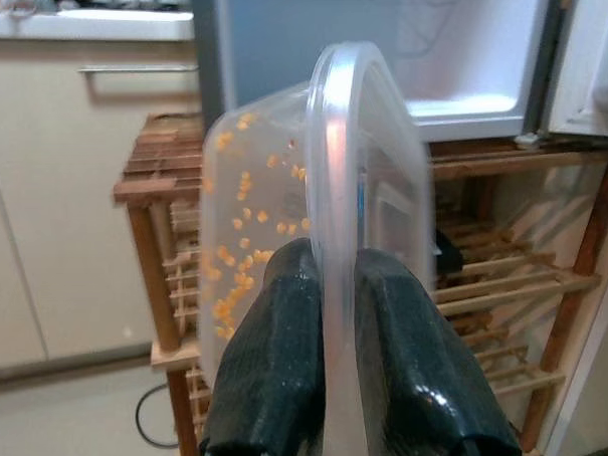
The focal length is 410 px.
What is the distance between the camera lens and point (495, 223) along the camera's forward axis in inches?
29.90

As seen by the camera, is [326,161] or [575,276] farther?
[575,276]

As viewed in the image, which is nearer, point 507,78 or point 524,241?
point 507,78

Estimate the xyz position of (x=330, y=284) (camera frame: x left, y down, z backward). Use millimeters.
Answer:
(-6, 13, -92)

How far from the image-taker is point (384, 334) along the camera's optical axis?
0.064 metres

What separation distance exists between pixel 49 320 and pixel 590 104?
1010mm

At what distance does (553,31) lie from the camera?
44.5 centimetres

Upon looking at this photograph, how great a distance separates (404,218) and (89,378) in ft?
3.283

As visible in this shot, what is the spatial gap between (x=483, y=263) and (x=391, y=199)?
48.3cm

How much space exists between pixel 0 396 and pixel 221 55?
0.983m

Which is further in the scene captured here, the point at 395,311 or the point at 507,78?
the point at 507,78

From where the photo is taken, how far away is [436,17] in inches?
23.30

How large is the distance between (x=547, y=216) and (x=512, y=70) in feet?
0.838

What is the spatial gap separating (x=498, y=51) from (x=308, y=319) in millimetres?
560

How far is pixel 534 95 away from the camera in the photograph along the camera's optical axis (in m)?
0.477

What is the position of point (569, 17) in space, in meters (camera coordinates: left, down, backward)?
(-0.282, -0.224, -0.427)

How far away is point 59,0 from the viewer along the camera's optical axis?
3.233 feet

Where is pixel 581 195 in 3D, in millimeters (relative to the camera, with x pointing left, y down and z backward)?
(-387, -46, -563)

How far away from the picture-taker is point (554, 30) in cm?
44.3

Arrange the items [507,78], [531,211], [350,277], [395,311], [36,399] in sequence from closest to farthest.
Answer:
[395,311], [350,277], [507,78], [531,211], [36,399]

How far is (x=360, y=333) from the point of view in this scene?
76 mm

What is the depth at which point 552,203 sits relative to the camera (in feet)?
2.032

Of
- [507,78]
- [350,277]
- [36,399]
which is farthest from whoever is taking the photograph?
[36,399]
